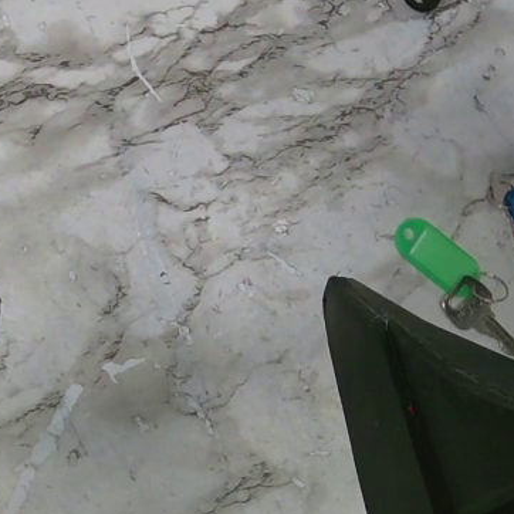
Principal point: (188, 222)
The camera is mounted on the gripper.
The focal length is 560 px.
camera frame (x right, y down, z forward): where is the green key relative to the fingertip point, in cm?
12.1, -0.8, 12.2

